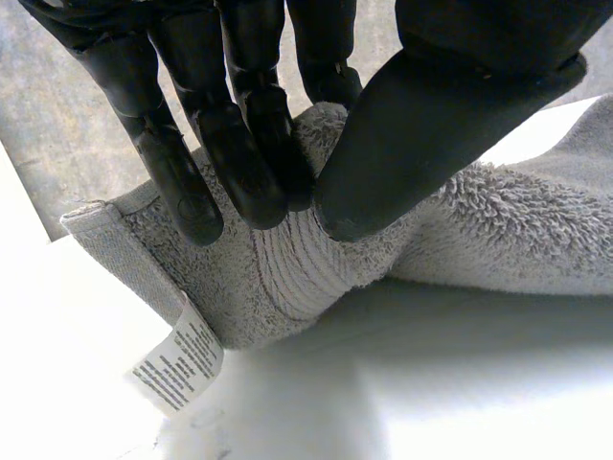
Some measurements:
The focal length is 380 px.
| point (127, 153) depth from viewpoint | 670 millimeters |
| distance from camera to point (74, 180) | 665 millimeters |
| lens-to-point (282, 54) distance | 675 millimeters |
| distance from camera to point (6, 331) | 365 millimeters |
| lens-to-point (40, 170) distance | 648 millimeters |
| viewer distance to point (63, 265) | 515 millimeters |
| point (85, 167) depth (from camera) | 663 millimeters |
